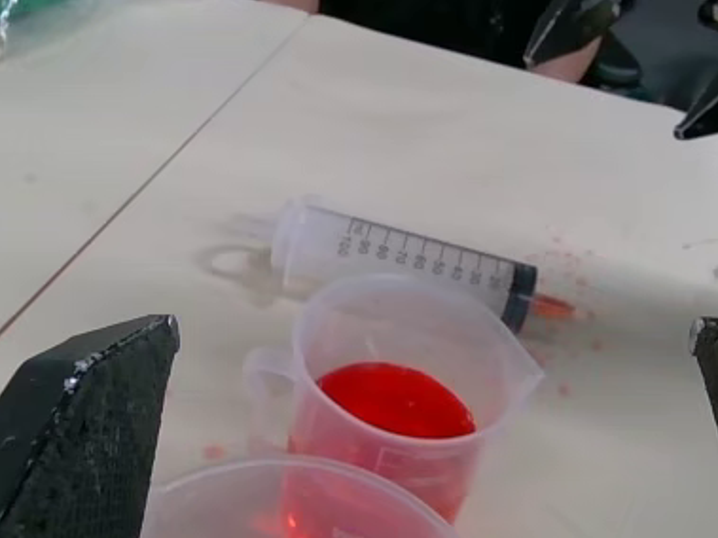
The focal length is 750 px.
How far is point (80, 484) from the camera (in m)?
0.070
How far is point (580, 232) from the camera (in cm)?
48.0
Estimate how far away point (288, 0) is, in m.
0.897
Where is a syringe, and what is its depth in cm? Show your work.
Position in the image: (319, 245)
Endpoints: (273, 238), (535, 292)
Apparent span = sqrt((535 - 273)^2 + (292 - 238)^2) = 268 px
Real span: about 13.4 cm
Depth = focal length * real span / apparent span = 750 * 13.4 / 268 = 37.5 cm
